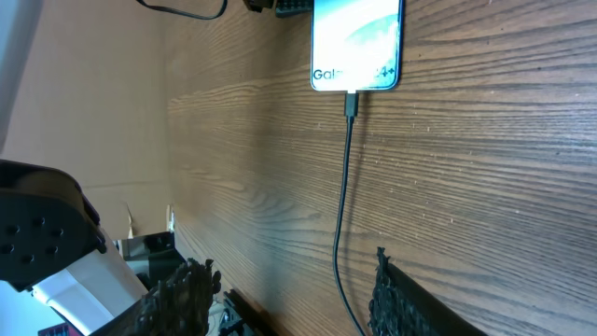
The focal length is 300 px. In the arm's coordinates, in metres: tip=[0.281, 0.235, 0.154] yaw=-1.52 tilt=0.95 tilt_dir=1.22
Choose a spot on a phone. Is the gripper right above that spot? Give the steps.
Phone: pixel (357, 24)
Spot straight below the gripper: (498, 204)
Error right in the picture ~ -0.116 m
Error up in the picture ~ 0.141 m
Picture right, in the arm's axes = (cos(yaw), sin(yaw)) = (cos(-1.52), sin(-1.52)) = (0.051, -0.999)
Picture up, in the arm's axes = (-sin(yaw), cos(yaw)) = (0.999, 0.051)
Move = error right * picture right + error up * picture up = -0.116 * (0.051, -0.999) + 0.141 * (0.999, 0.051) = (0.135, 0.123) m
New position = tip + move = (0.281, 0.235) + (0.135, 0.123) = (0.416, 0.358) m
Length of the move = sqrt(0.135**2 + 0.123**2) = 0.183 m
Lined up (within 0.02 m)? 0.183 >= 0.02, so no
